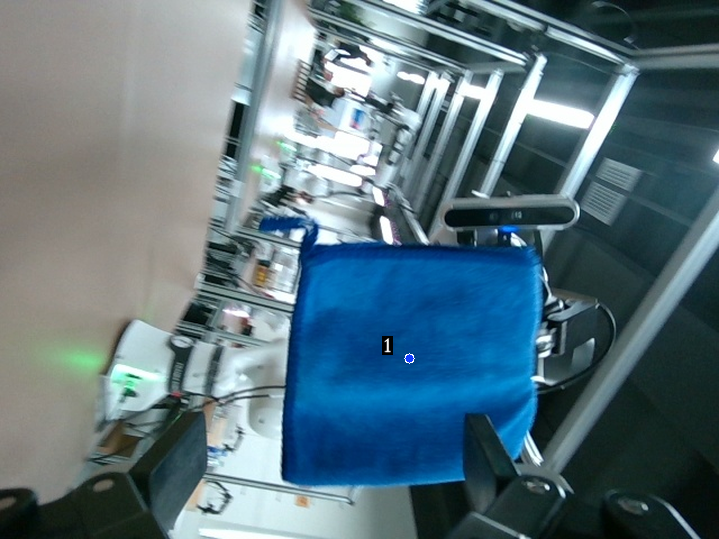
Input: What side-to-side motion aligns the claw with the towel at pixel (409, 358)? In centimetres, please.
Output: Right: 3.0 centimeters
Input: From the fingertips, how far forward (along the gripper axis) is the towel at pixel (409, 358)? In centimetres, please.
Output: Around 2.7 centimeters
